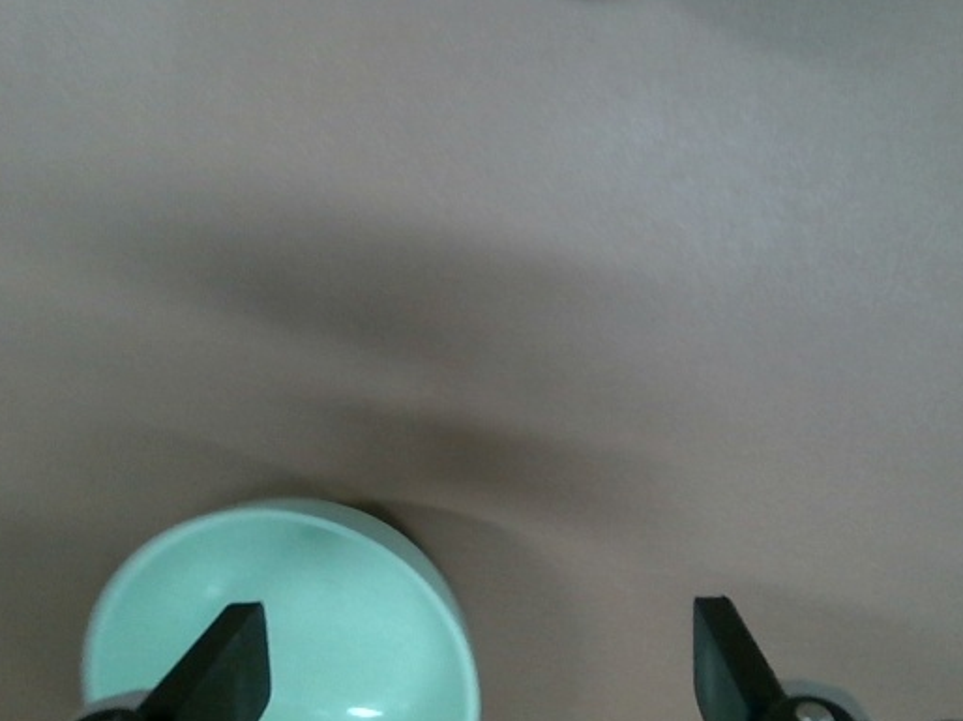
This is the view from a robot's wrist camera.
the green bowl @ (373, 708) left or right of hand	Left
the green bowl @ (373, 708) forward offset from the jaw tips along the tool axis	12 cm
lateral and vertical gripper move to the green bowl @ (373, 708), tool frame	5 cm to the left and 10 cm down
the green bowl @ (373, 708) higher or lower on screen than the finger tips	Lower
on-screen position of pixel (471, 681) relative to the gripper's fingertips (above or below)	Below
